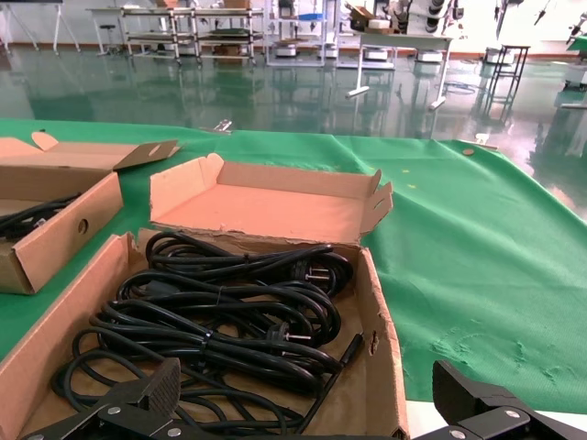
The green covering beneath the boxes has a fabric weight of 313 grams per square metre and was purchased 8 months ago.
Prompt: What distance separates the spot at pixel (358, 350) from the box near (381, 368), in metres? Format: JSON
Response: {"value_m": 0.05}

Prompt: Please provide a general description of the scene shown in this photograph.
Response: Open cardboard boxes containing black cables rest on a surface covered with green material. Parts of a dark gripper are visible along the bottom edge. Beyond the surface is a room with a shiny green floor, tables and shelving.

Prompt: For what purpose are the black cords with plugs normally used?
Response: They are normally used to supply electrical power to devices.

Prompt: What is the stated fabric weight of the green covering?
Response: The stated fabric weight of the green covering is 313 grams per square metre.

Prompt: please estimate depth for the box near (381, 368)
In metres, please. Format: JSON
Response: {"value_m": 0.23}

